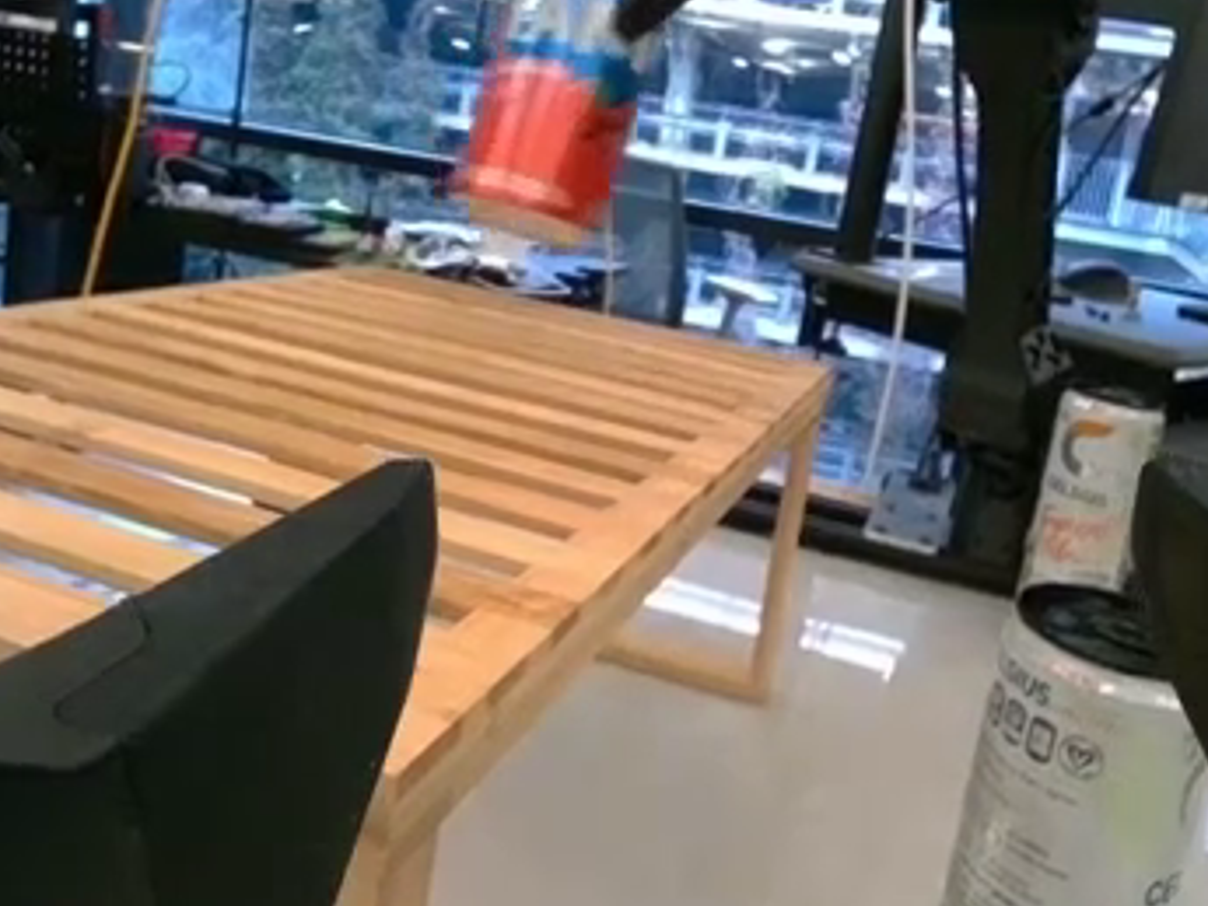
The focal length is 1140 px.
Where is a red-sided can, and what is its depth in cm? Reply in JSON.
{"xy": [551, 124], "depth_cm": 44.4}
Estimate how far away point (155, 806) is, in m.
0.062
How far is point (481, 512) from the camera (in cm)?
27.0
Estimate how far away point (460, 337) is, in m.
0.454
